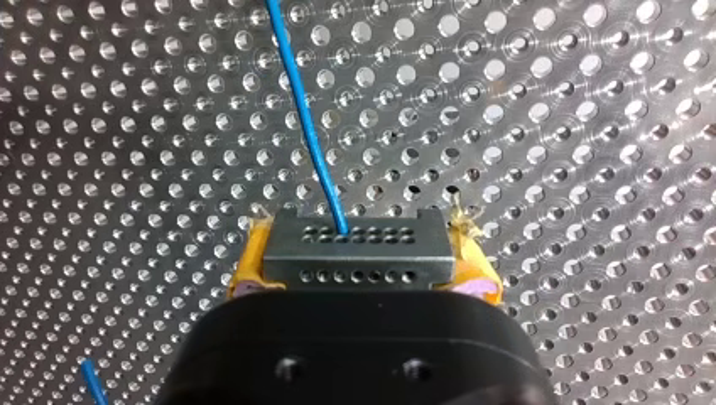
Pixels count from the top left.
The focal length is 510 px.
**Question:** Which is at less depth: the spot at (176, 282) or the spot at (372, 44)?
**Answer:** The spot at (372, 44).

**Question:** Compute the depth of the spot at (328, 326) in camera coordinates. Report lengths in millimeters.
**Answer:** Close to 81 millimeters.

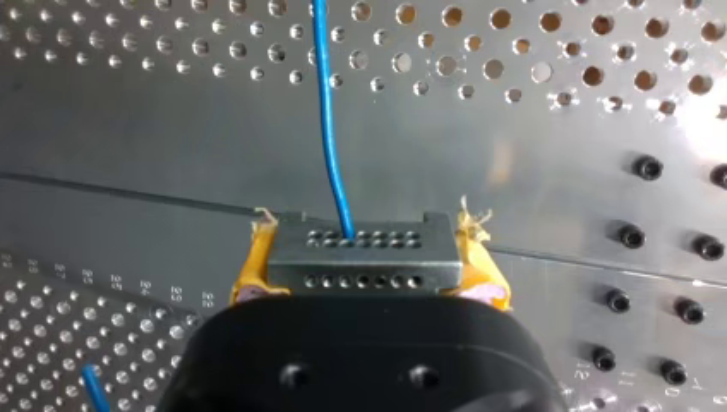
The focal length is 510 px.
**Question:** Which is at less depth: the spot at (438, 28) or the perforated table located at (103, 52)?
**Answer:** The spot at (438, 28).

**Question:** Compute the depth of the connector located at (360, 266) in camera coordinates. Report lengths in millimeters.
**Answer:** Close to 112 millimeters.

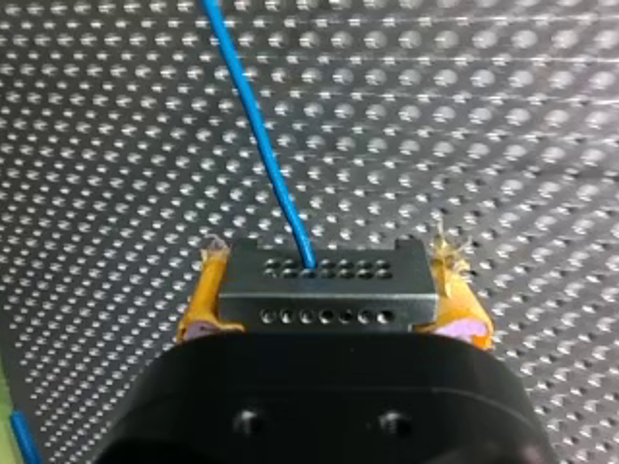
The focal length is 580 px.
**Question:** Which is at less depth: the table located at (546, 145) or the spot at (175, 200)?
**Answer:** The table located at (546, 145).

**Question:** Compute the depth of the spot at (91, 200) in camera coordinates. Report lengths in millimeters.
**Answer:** Close to 459 millimeters.

